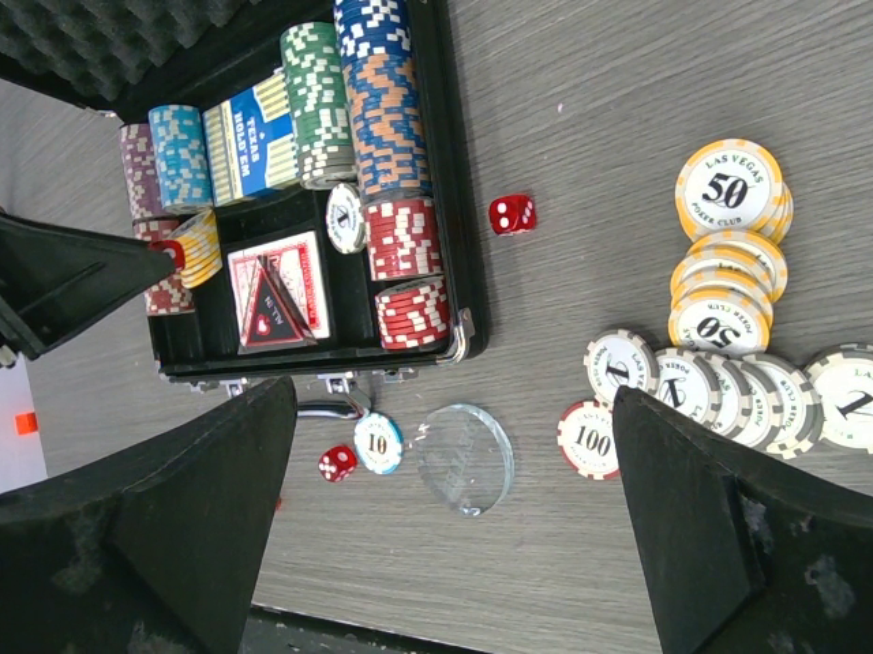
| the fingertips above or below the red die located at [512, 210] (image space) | Below. |
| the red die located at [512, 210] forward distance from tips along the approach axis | 5.8 in. |
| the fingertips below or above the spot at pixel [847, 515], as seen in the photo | Above. |
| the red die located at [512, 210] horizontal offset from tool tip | 1.1 in to the right. |
